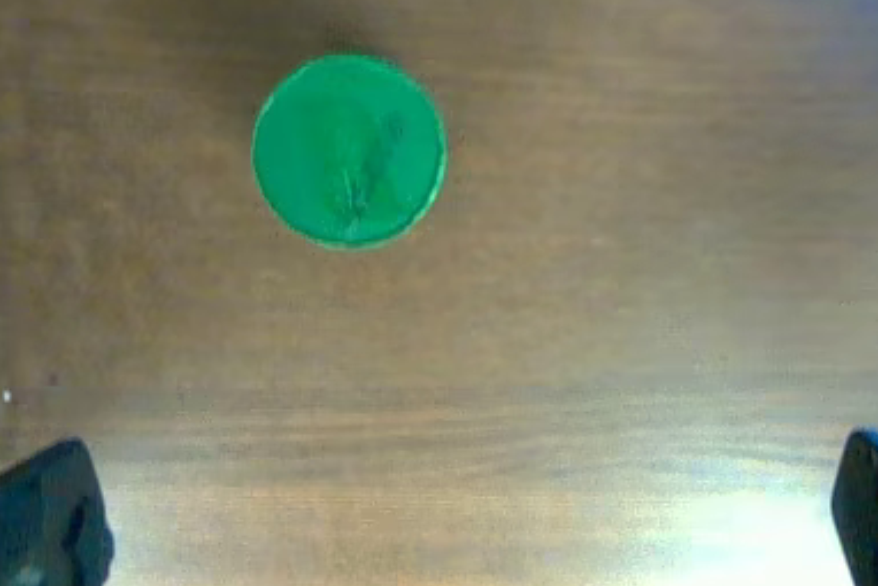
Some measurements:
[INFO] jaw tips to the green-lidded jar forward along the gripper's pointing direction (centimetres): 17.1
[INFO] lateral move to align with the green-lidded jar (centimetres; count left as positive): 4.2
